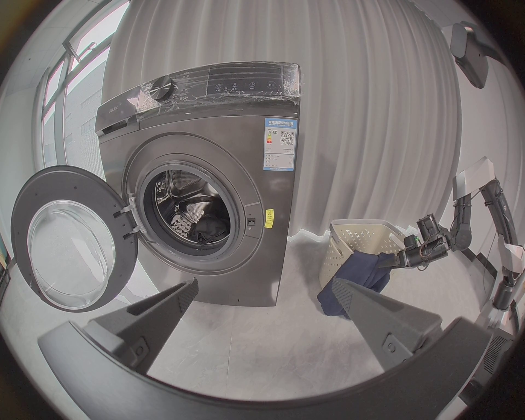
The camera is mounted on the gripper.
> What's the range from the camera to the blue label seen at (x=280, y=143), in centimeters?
27.6
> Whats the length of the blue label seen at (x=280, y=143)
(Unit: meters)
0.110
